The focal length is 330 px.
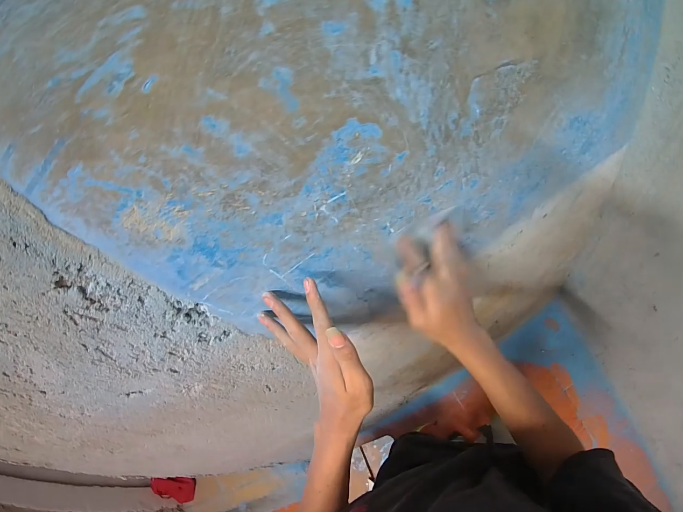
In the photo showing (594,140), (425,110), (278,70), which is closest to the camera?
(278,70)

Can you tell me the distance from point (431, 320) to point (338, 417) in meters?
0.17

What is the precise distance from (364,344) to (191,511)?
1.65m

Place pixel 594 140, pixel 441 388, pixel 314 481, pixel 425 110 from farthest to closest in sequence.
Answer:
pixel 441 388 → pixel 594 140 → pixel 314 481 → pixel 425 110

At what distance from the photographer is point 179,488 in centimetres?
127.2

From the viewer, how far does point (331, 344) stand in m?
0.32

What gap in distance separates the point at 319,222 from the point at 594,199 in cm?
68.2

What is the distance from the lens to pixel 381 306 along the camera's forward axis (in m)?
0.49

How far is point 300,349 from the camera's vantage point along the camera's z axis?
0.35m

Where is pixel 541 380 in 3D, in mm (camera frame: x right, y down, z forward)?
(806, 490, 1093)

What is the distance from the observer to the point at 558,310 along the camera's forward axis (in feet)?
3.69

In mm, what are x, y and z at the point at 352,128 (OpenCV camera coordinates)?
(8, -99, 245)

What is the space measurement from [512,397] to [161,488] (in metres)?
1.78

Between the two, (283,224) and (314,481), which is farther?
(314,481)

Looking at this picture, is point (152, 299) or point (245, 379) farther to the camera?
point (245, 379)

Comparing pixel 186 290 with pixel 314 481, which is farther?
pixel 314 481

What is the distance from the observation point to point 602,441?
2.893 feet

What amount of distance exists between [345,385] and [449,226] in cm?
22.0

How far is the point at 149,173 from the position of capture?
0.19m

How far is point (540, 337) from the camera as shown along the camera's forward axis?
3.748 feet

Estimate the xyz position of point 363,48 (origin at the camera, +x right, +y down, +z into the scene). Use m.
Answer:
(0.013, -0.143, 0.195)

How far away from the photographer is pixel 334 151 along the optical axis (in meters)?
0.26

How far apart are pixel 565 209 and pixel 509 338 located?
79.3 centimetres
